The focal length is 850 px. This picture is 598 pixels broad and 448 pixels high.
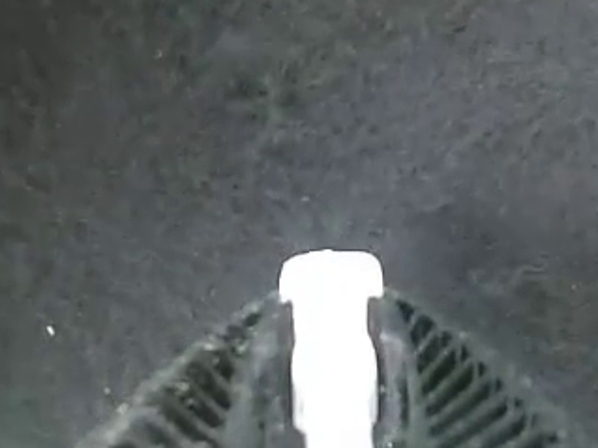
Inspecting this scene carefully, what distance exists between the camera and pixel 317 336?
0.125 m

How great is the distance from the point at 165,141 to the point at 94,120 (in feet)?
0.043

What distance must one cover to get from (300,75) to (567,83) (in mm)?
49

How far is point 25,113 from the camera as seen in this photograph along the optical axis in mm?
160

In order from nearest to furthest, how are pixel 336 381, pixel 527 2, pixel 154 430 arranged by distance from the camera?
pixel 154 430
pixel 336 381
pixel 527 2

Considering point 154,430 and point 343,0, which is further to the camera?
point 343,0

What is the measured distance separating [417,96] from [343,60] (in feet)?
0.049

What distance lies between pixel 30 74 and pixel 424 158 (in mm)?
72

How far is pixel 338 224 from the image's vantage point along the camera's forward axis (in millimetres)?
163

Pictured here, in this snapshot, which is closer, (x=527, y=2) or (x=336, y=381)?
(x=336, y=381)

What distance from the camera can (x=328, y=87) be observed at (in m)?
0.156

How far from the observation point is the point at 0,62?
15.7 cm

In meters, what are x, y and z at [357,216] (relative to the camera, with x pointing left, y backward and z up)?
(-0.011, -0.163, 0.001)

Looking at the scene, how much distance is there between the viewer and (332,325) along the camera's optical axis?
12.6 centimetres

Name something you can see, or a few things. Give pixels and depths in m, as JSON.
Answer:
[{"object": "white two-prong plug", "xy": [328, 390], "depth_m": 0.122}, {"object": "black table", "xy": [83, 51], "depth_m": 0.156}]

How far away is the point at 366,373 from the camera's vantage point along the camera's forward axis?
0.402 feet

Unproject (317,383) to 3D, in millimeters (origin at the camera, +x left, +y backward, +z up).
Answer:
(-3, -123, -23)

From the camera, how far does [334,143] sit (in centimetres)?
15.9
